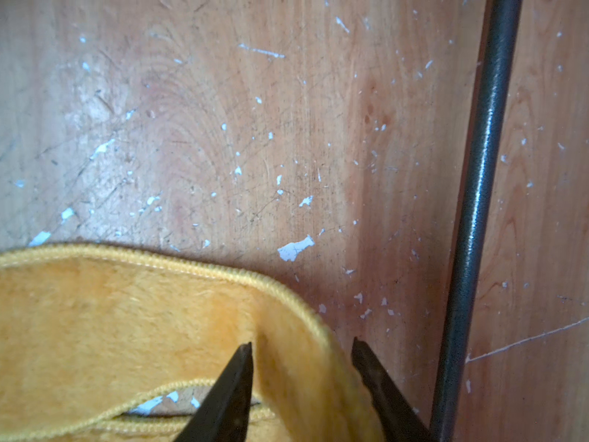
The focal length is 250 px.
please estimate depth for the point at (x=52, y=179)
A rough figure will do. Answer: Estimated at 0.11 meters.
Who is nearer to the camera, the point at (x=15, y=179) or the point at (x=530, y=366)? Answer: That would be the point at (x=15, y=179).
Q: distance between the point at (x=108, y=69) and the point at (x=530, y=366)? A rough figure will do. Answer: Close to 0.31 meters.
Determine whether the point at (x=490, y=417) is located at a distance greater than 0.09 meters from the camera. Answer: yes
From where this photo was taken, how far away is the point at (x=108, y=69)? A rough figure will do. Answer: I'd estimate 0.11 meters.
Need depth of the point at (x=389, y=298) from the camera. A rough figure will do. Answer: Roughly 0.15 meters.
